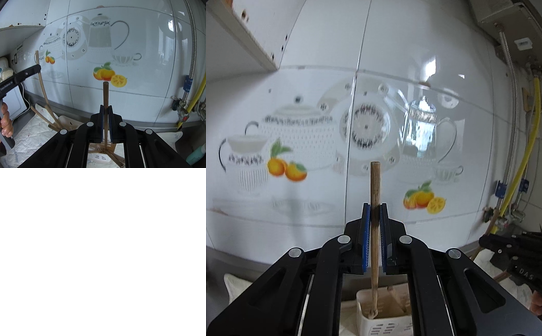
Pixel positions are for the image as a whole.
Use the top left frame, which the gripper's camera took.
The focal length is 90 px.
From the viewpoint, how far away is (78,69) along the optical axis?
10.42 inches

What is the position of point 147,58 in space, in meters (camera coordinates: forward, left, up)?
(0.193, -0.116, 0.067)

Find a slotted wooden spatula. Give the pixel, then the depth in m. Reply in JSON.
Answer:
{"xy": [101, 148], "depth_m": 0.176}

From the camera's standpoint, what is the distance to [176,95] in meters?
0.196

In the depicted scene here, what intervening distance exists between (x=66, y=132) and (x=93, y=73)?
204 mm

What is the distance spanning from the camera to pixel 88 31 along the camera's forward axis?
0.211m

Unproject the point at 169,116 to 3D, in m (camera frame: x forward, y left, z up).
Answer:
(0.227, -0.243, -0.118)

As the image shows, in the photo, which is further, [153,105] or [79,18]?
[153,105]

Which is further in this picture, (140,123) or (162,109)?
(140,123)

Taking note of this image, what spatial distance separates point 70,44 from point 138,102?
28.2 cm

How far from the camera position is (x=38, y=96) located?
410mm

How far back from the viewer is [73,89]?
30.2 cm

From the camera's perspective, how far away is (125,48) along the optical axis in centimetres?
20.3

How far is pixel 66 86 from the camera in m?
0.307

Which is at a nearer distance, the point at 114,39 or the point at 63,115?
the point at 114,39

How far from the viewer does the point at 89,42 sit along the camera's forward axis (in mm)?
223

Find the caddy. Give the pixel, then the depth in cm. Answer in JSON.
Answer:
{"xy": [67, 123], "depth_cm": 24.6}

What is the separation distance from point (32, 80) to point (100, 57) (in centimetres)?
44.3

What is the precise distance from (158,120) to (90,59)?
0.316 metres
